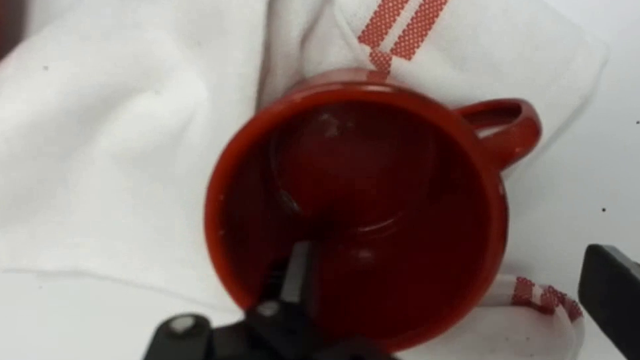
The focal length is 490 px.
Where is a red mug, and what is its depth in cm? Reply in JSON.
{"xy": [356, 170], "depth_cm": 21.3}
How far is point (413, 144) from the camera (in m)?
0.20
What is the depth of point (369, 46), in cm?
19.9
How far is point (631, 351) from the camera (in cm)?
13.5
